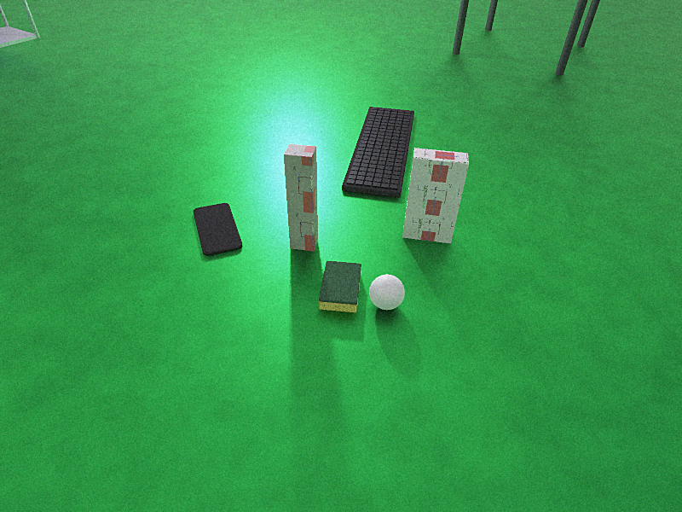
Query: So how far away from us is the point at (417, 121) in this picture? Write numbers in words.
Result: one hundred twenty-nine centimetres
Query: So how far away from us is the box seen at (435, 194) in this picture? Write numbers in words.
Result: eighty-two centimetres
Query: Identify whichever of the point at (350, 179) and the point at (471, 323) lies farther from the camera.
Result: the point at (350, 179)
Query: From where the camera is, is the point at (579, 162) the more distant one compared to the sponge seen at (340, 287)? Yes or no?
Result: yes
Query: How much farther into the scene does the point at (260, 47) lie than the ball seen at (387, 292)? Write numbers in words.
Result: one hundred four centimetres
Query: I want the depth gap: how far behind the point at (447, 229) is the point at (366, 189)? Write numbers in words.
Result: fourteen centimetres
